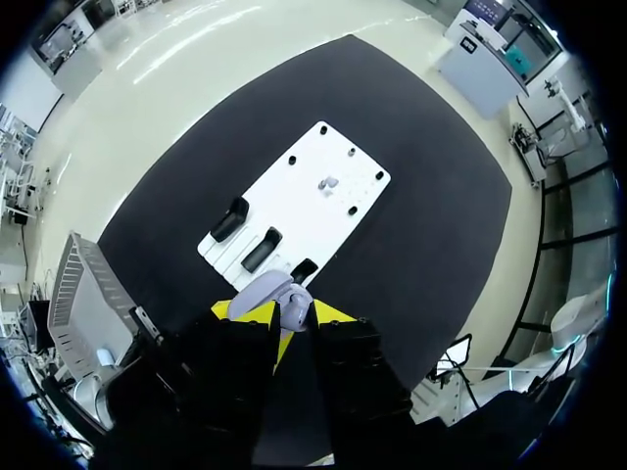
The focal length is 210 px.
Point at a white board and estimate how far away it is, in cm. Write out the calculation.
Location: (288, 201)
Endpoints: (257, 181), (335, 252)
Size in pixels = √((335 − 257)² + (252 − 181)²) = 105 px
Real size ≈ 15.8 cm
Distance = focal length × real size ÷ size in pixels = 210 × 15.8 ÷ 105 = 31.6 cm
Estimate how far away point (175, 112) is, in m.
0.329
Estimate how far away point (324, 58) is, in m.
0.374
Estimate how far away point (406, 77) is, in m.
0.385
